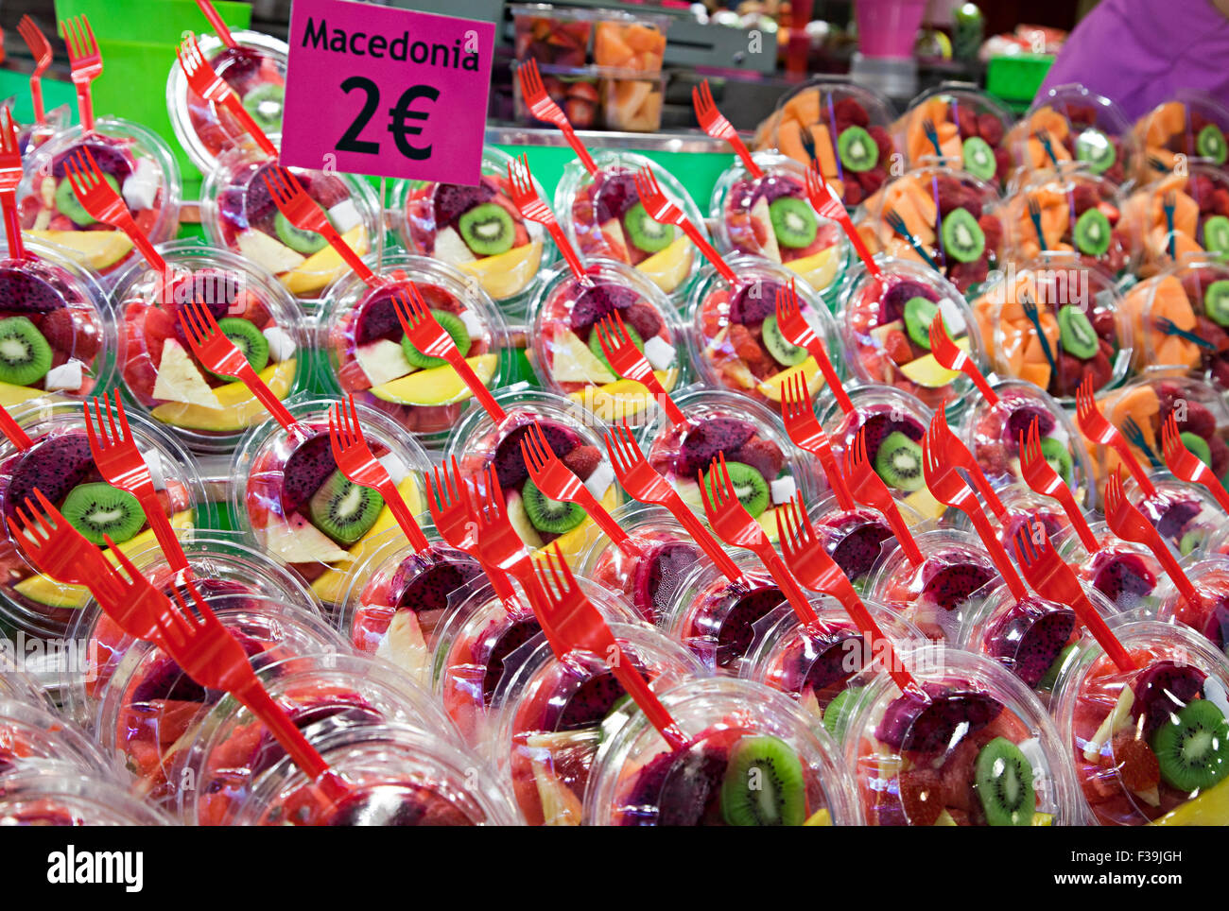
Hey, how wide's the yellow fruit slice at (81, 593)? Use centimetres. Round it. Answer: Just about 3 cm.
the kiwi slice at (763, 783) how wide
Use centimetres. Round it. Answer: Roughly 4 cm.
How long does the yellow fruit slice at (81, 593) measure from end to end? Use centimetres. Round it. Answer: About 9 cm.
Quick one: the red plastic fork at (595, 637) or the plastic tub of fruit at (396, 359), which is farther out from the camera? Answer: It would be the plastic tub of fruit.
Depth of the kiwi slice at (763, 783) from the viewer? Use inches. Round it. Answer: I'd say 25 in.
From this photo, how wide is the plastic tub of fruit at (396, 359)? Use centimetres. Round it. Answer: Around 12 cm across.
